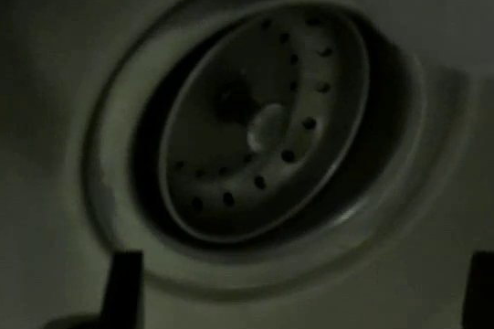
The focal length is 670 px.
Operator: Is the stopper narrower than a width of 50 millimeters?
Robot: no
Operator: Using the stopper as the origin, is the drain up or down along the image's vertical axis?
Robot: down
